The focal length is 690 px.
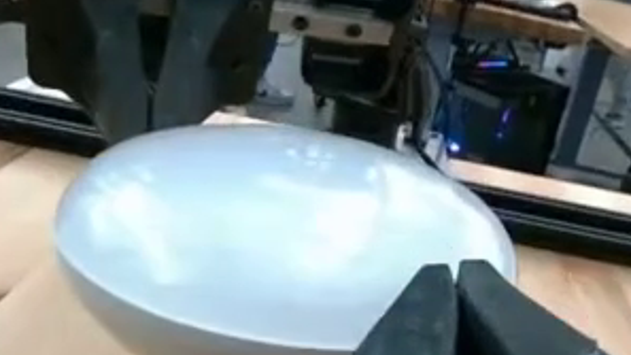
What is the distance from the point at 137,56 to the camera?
7.63 inches

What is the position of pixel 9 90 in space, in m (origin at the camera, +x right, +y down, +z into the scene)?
(-0.263, -0.076, 0.625)

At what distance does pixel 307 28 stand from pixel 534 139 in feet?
7.644

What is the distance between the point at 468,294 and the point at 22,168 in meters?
0.504

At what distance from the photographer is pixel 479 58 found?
2.574m

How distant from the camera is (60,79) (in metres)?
0.223

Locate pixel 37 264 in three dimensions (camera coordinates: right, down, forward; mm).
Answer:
(-161, 51, 418)

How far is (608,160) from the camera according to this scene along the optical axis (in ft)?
9.633

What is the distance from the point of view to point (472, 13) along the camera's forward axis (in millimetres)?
1832

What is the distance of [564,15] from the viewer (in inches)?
72.06

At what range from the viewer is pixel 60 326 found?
36.9 centimetres

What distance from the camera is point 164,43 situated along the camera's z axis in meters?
0.206

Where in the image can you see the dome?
(270, 249)

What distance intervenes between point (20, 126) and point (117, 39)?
0.417 m
